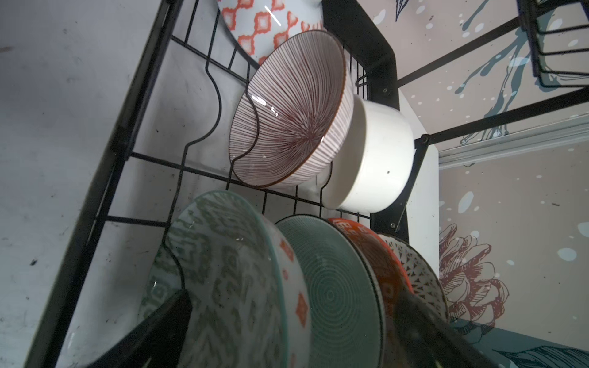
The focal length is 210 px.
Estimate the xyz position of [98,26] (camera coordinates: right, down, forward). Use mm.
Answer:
(-138, -103, 147)

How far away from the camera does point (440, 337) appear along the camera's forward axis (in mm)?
67

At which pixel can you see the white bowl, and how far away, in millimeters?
(376, 159), 158 millimeters

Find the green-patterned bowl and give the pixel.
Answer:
(229, 270)

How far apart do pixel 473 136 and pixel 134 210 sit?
0.783 meters

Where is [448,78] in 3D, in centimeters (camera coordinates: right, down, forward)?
(37.3, -23.1, 49.9)

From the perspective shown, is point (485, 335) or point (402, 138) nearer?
point (402, 138)

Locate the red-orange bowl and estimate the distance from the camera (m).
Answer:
(376, 254), 0.135 m

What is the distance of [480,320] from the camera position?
0.445 m

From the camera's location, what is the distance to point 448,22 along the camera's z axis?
0.417 meters

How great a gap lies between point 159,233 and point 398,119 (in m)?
0.208

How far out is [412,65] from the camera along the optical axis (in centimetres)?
49.7

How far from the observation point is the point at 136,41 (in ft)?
0.527

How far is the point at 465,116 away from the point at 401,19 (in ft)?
1.011

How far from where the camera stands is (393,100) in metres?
0.298

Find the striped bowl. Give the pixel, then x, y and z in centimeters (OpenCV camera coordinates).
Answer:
[293, 111], at (0.0, -5.7, 18.3)

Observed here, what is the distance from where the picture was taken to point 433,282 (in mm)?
169

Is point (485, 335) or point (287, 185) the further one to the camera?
point (485, 335)

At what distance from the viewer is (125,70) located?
0.153 meters

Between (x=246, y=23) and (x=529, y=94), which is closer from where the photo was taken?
(x=246, y=23)

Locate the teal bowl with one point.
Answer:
(334, 293)

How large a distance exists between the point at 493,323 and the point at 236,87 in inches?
25.06
